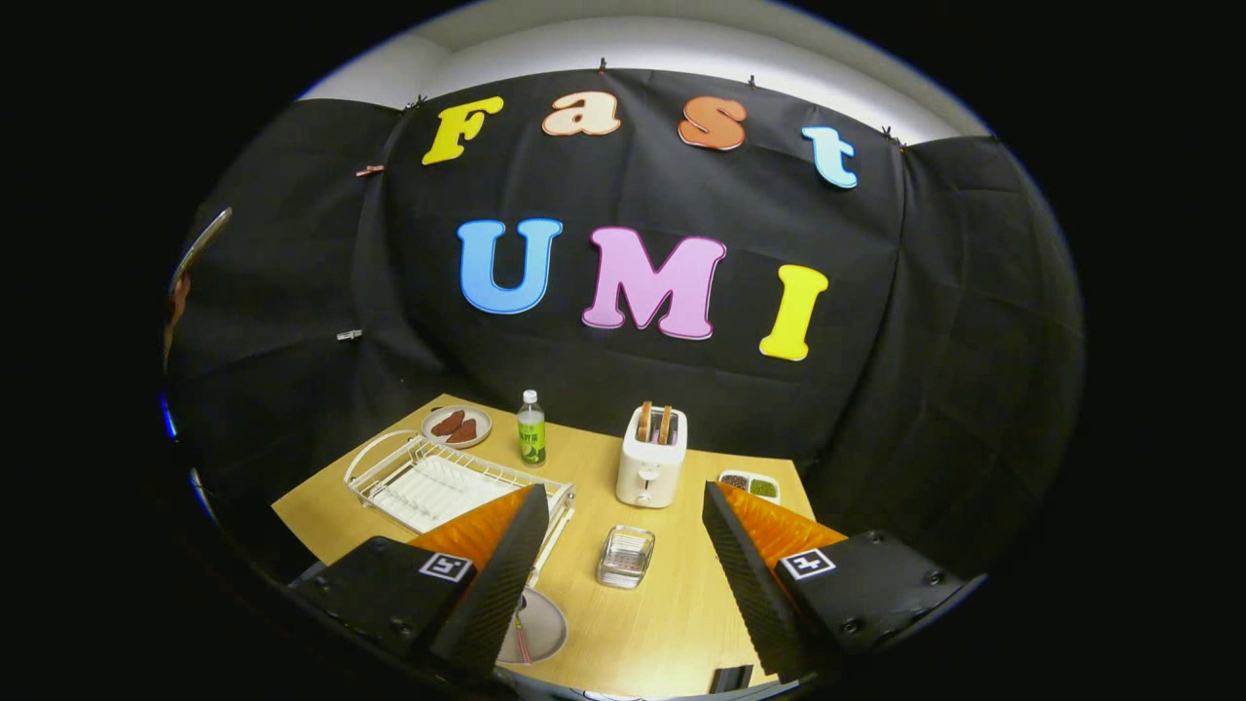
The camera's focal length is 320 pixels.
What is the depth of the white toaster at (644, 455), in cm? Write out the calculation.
Actual size: about 11.2 cm
Opposite edges: (621, 452), (682, 461)
Size in pixels = sqrt((682 - 621)^2 + (461 - 452)^2) = 62 px
Depth = focal length * actual size / size in pixels = 320 * 11.2 / 62 = 57.8 cm
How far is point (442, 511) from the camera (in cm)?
48.0
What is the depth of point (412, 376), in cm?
99.9
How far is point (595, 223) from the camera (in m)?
0.764
